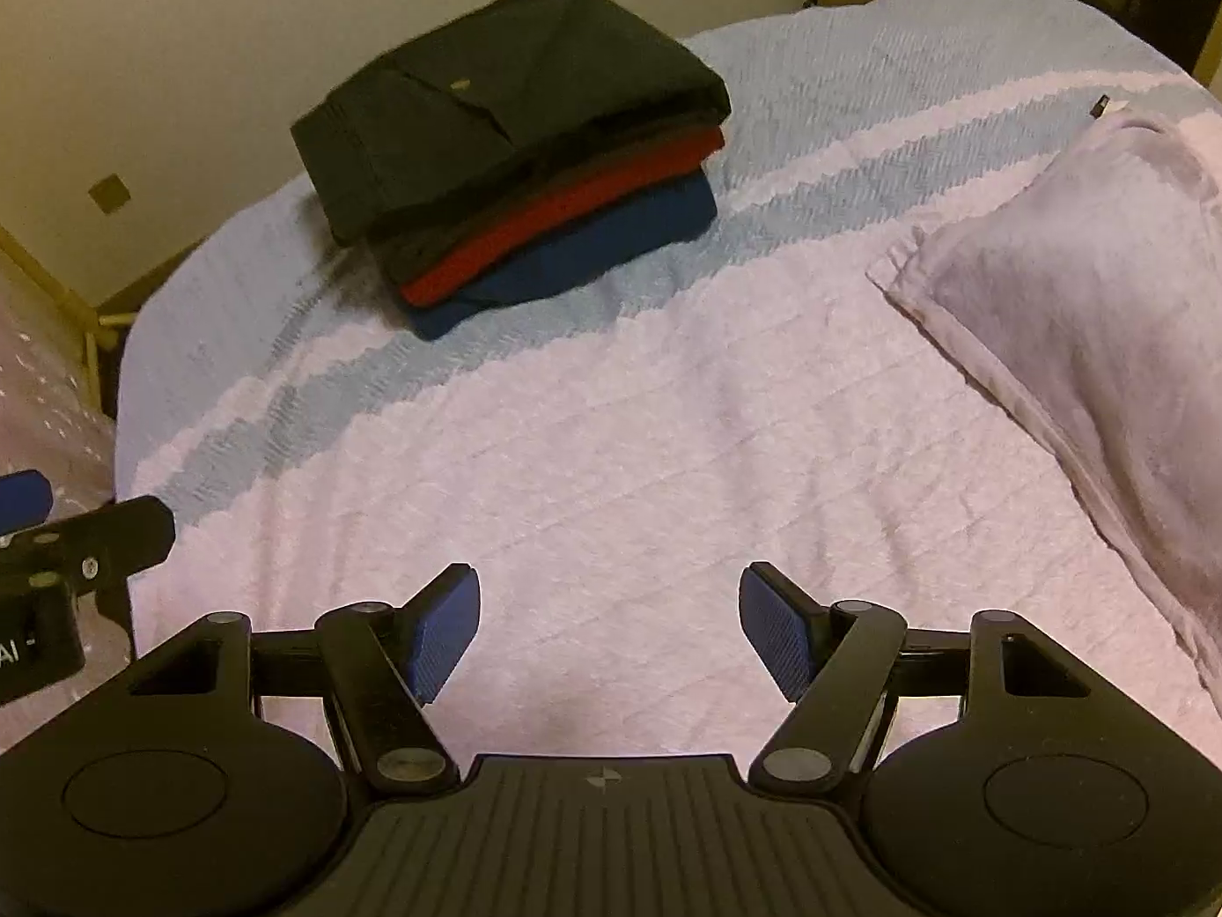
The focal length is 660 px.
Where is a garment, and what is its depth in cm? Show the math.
Position in the image: (671, 211)
Endpoints: (407, 318), (713, 197)
Apparent size = sqrt((713 - 407)^2 + (318 - 197)^2) = 329 px
Real size ≈ 27.1 cm
Distance from the camera = focal length * real size / apparent size = 660 * 27.1 / 329 = 54.4 cm
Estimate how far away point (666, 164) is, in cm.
48.0
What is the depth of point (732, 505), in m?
0.437
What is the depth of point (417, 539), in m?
0.436
